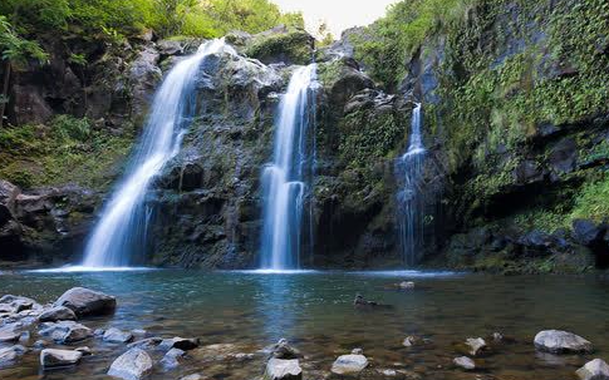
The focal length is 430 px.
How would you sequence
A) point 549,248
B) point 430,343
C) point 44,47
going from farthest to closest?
point 44,47
point 549,248
point 430,343

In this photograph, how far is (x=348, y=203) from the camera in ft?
46.5

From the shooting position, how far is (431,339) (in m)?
4.50

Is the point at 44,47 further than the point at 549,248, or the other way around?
the point at 44,47

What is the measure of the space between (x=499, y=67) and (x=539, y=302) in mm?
9373

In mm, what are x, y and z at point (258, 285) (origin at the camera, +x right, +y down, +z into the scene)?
(-1050, 2182, 9809)

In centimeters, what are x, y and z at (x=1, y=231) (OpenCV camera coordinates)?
(-973, 134, 1426)

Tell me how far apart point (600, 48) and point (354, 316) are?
1006 cm

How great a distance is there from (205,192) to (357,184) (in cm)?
545

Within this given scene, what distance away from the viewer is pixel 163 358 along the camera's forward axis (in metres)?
3.93

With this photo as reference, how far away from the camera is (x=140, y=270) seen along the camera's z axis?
1382cm

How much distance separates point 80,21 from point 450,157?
760 inches

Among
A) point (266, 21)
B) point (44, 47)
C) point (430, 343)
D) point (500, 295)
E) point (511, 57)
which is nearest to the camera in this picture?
point (430, 343)

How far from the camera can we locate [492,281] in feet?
31.5

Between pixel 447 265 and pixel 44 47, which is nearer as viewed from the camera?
pixel 447 265

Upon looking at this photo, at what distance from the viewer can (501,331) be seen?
4.74 metres

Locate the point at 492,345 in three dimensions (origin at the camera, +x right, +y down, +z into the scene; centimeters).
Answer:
(188, 155, 416)

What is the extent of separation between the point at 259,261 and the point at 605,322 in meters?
10.7

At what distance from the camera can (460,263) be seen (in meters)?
12.8

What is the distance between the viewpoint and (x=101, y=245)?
49.9 ft

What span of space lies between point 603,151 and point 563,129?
1.14 m

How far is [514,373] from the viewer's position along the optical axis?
3341 mm

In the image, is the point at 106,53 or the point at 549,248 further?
the point at 106,53
